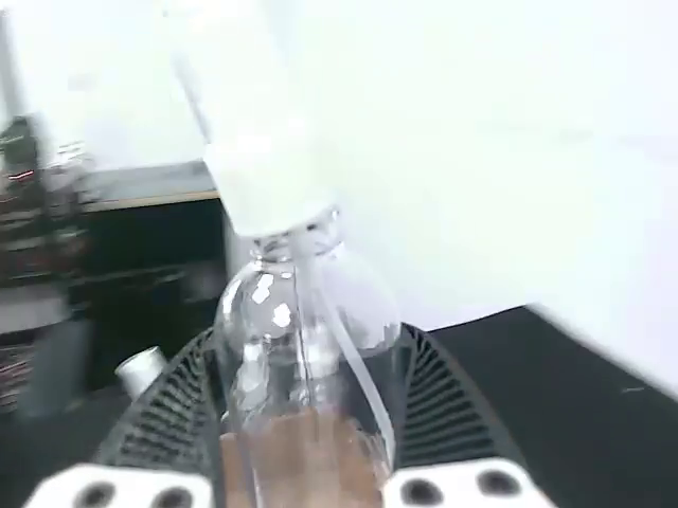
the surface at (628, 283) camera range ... 48.6 centimetres
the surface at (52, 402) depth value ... 42.4 centimetres
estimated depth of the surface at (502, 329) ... 52.7 centimetres
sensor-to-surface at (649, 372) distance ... 45.2 centimetres
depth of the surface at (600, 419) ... 40.2 centimetres
